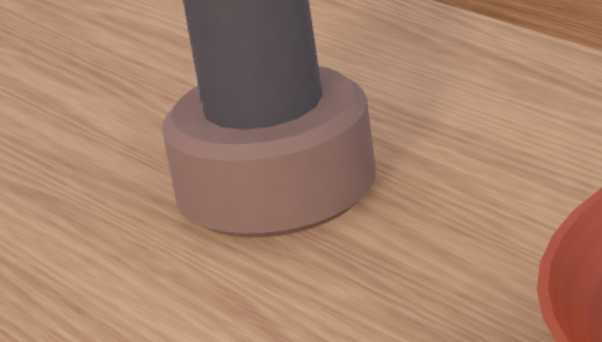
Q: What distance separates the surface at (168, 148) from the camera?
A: Roughly 0.598m from the viewpoint.
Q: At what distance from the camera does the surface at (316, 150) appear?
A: It's 0.579m away.
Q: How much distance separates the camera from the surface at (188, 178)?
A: The camera is 0.591m from the surface at (188, 178).
